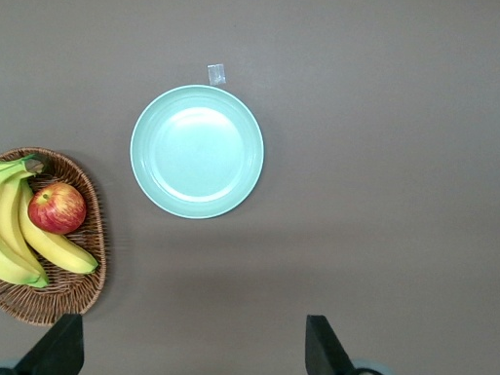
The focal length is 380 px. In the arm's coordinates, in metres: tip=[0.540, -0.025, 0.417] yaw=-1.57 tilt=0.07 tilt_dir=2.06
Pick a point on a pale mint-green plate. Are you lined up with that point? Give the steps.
Pale mint-green plate: pixel (198, 144)
Where the gripper would land: (229, 189)
Offset right in the image ≈ -0.046 m
Offset up in the image ≈ 0.068 m
Image right, in the arm's axes = (cos(yaw), sin(yaw)) = (cos(-1.57), sin(-1.57)) = (0.001, -1.000)
Image up, in the arm's axes = (-sin(yaw), cos(yaw)) = (1.000, 0.001)
Move = offset right * image right + offset up * image up = -0.046 * (0.001, -1.000) + 0.068 * (1.000, 0.001) = (0.068, 0.046) m
New position = tip + move = (0.540, -0.025) + (0.068, 0.046) = (0.608, 0.021) m
Length of the move = sqrt(0.068^2 + 0.046^2) = 0.082 m
Lined up (within 0.02 m)? 0.082 >= 0.02, so no
